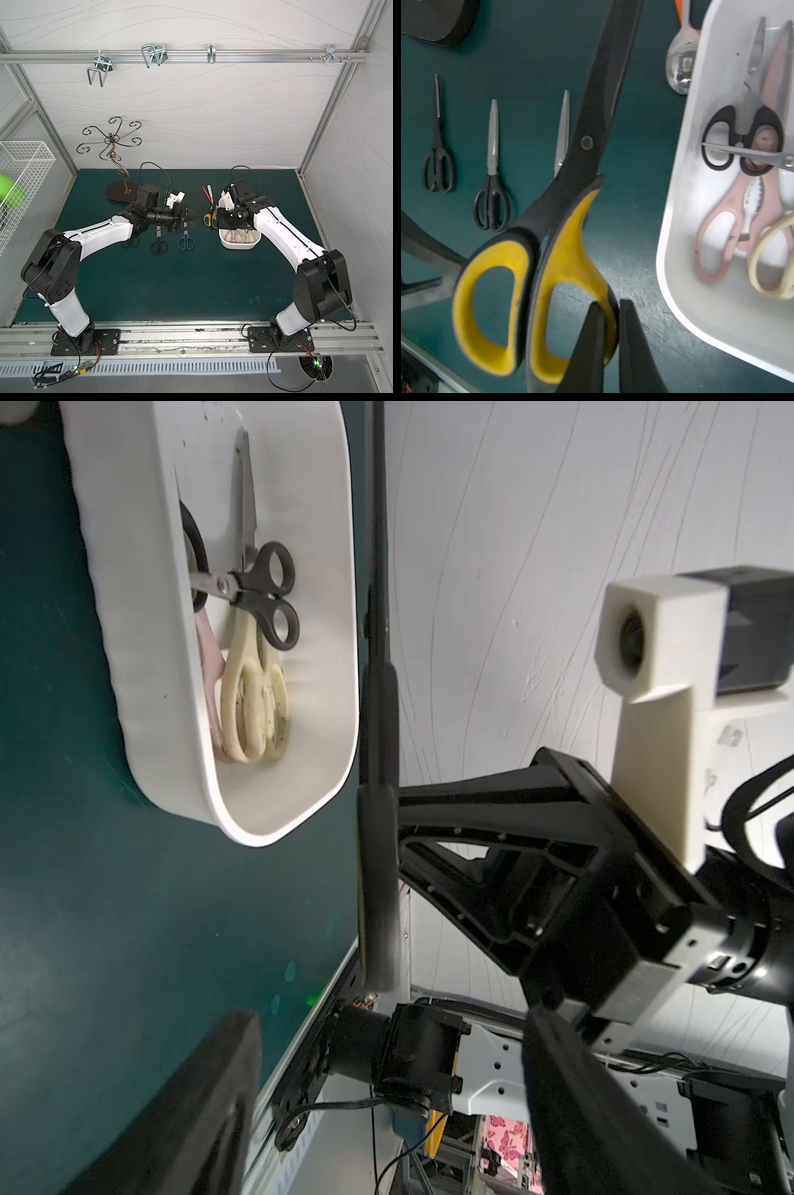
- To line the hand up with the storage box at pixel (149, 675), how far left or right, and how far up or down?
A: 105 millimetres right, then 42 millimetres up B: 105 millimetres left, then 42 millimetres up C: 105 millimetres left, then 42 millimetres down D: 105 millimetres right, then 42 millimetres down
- B
